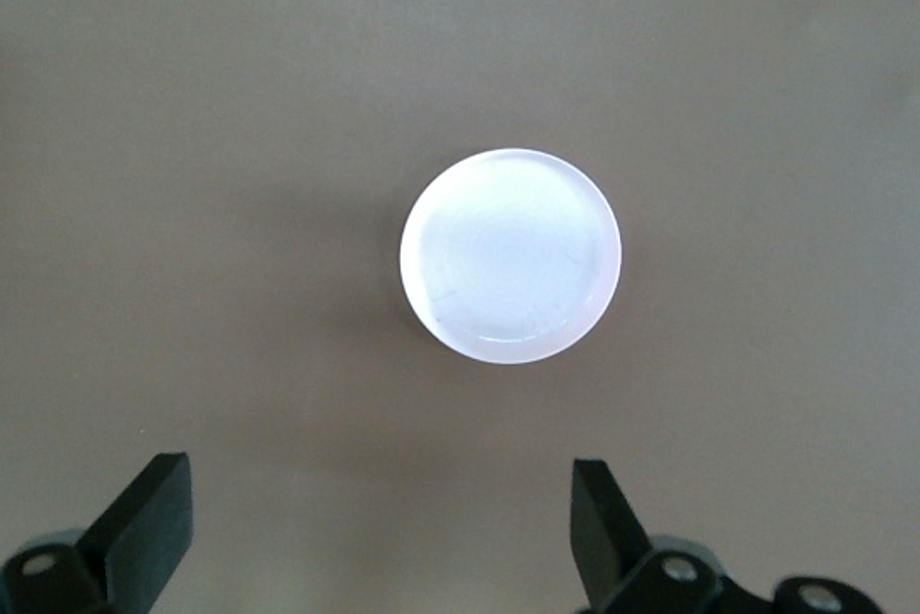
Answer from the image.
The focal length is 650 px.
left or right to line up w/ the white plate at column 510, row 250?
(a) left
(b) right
b
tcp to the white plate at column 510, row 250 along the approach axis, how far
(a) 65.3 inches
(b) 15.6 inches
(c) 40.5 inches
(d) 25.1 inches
b
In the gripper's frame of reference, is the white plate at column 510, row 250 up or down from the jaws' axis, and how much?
0.1 inches up
